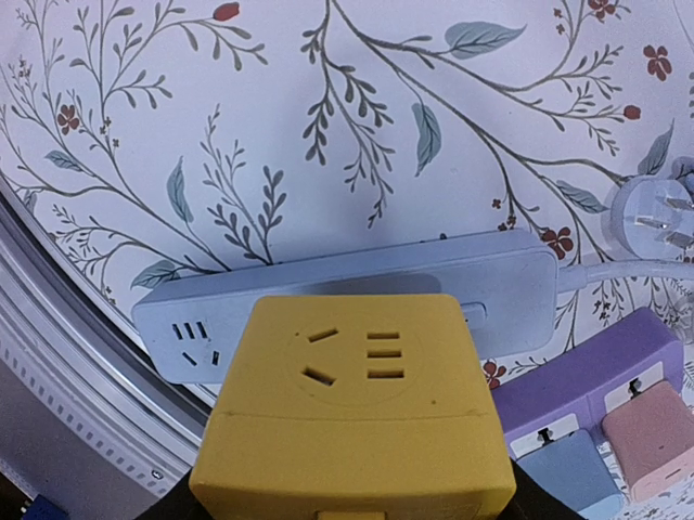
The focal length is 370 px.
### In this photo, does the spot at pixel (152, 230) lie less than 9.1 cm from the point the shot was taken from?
No

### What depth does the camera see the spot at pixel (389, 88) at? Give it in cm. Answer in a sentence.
In camera coordinates, the spot at pixel (389, 88) has a depth of 12.4 cm.

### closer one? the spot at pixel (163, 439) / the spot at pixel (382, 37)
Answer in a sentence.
Weighing the spot at pixel (163, 439) against the spot at pixel (382, 37) for camera distance, the nearer is the spot at pixel (382, 37).

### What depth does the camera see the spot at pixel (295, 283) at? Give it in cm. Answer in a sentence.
The photo places the spot at pixel (295, 283) at a depth of 12.9 cm.

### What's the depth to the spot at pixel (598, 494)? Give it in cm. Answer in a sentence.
The depth at the spot at pixel (598, 494) is 10.7 cm.

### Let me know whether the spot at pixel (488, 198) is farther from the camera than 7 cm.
Yes

